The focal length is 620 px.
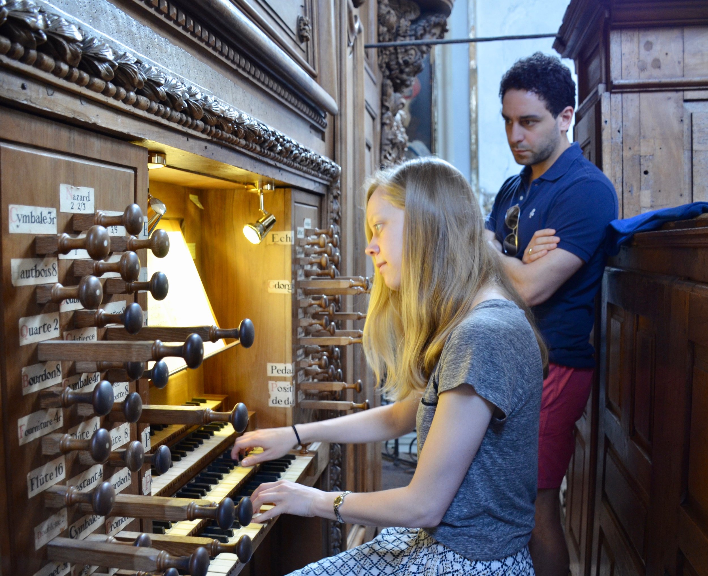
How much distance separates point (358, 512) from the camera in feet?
4.46

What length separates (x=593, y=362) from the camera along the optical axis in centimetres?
214

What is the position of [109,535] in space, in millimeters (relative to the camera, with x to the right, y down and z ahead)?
(-430, 435, 1092)

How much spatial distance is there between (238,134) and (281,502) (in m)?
0.85

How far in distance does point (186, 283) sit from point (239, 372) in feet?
1.34

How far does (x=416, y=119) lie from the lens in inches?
279

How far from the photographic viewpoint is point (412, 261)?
1.47m

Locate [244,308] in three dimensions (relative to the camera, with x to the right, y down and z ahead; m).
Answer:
(-0.37, 0.07, 2.11)

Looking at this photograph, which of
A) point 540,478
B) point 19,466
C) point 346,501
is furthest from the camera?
point 540,478

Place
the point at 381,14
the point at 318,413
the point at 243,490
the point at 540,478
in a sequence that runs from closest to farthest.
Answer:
the point at 243,490
the point at 540,478
the point at 318,413
the point at 381,14

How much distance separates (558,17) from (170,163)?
257 inches

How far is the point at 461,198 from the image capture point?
1.49m

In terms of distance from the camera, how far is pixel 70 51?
0.83 metres

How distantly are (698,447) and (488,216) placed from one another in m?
0.97

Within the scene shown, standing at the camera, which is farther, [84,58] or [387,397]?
[387,397]

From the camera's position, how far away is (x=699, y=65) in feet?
8.48

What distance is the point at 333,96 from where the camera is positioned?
2.43 m

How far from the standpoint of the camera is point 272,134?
167cm

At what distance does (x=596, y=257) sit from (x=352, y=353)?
45.4 inches

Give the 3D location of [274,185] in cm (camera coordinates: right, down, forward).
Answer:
(-25, -33, 199)

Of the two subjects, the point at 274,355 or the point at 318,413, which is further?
the point at 318,413

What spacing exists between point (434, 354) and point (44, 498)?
85cm

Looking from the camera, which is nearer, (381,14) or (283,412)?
(283,412)
